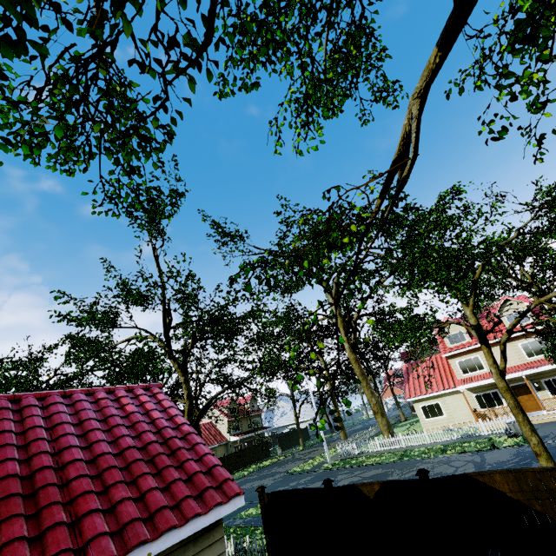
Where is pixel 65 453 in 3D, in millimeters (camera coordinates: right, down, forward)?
(-4435, 3673, 5805)

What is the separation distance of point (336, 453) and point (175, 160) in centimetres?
3175

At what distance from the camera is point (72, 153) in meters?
8.34

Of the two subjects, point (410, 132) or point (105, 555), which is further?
point (105, 555)

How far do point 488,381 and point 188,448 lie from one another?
25.4 meters

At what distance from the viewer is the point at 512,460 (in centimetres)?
1492

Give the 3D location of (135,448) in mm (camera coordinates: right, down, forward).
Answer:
(-3394, 4054, 6602)

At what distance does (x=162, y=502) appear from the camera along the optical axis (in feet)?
18.1

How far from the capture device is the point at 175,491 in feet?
19.3

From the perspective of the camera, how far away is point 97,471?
5746mm

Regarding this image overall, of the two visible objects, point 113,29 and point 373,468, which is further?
point 373,468

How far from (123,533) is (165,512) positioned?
2.49 ft

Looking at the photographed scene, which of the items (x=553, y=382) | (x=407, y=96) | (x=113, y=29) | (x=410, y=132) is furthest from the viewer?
(x=553, y=382)

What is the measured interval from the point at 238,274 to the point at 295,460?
3630cm

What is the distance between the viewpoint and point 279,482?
2398 cm

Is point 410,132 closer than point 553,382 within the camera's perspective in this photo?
Yes

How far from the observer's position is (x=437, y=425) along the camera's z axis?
2672 centimetres

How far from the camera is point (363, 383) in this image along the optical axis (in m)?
28.8

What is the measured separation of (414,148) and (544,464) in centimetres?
1397

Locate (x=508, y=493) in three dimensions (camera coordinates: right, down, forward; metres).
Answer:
(5.29, 4.95, 6.38)

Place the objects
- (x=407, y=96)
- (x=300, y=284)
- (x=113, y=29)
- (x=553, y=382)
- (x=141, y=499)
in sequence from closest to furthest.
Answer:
(x=113, y=29) < (x=141, y=499) < (x=407, y=96) < (x=553, y=382) < (x=300, y=284)

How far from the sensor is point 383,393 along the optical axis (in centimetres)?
7650

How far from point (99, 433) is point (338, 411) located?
3430cm
